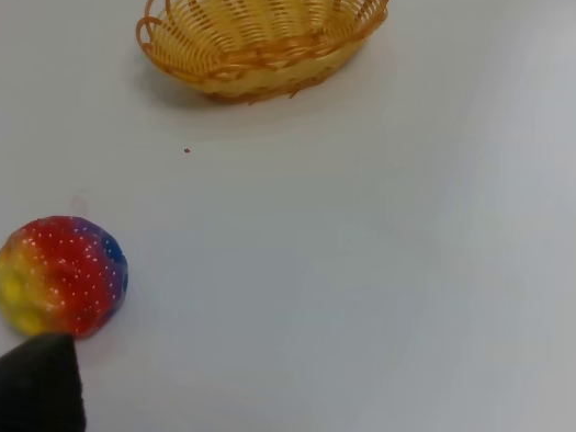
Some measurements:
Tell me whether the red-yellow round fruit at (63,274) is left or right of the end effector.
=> left
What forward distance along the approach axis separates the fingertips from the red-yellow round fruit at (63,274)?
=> 20.3 cm
